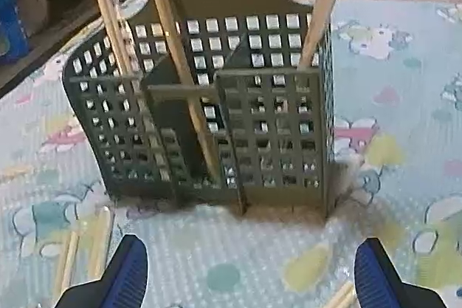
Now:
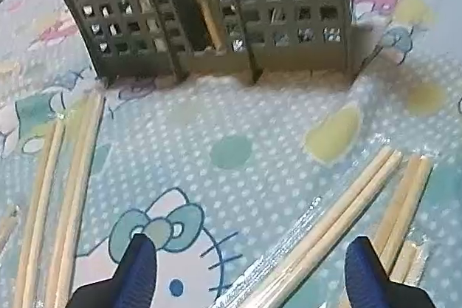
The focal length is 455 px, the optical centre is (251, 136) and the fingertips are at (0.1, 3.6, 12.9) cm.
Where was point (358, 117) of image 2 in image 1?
[328, 254]
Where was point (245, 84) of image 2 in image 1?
[235, 215]
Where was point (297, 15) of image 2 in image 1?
[283, 162]
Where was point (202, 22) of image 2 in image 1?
[202, 158]
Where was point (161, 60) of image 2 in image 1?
[165, 187]
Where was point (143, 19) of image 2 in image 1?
[151, 152]
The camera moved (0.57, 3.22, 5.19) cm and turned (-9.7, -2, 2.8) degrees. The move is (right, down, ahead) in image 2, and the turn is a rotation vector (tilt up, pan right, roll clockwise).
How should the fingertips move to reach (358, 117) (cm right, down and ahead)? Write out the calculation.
Match in image 1: (328, 254)
Lens distortion: too large to triangulate
Estimated depth: about 22.4 cm
Right of the camera = (x - centre x) * depth / focal length = (358 - 251) * 22.4 / 455 = 5.3 cm
Down from the camera = (y - centre y) * depth / focal length = (117 - 136) * 22.4 / 455 = -0.9 cm
From the fingertips = (right, down, depth) - fingertips = (5.3, -0.9, 22.4) - (0.1, 3.6, 12.9) = (5.2, -4.5, 9.5) cm
If I closed now, would that point be between the fingertips? no
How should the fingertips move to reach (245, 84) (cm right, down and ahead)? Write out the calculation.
Match in image 1: (235, 215)
Lens distortion: small
With the camera's turn undone = (235, 215) rotated by (9.7, 2, -2.8) degrees = (253, 137)
Parallax in y = 137 - 84 = 53 px
Pixels from centre = 137 - 136 = 1 px
Depth = (focal length * move down - pixels from centre * move ahead) / parallax = (455 * 3.22 - 1 * 5.19) / 53 = (1465.1 - 5.19) / 53 = 1459.91 / 53 = 27.5 cm
Right of the camera = (x - centre x) * depth / focal length = (245 - 251) * 27.5 / 455 = -0.4 cm
Down from the camera = (y - centre y) * depth / focal length = (84 - 136) * 27.5 / 455 = -3.1 cm
From the fingertips = (right, down, depth) - fingertips = (-0.4, -3.1, 27.5) - (0.1, 3.6, 12.9) = (-0.5, -6.7, 14.6) cm
If I closed now, would that point be between the fingertips? no
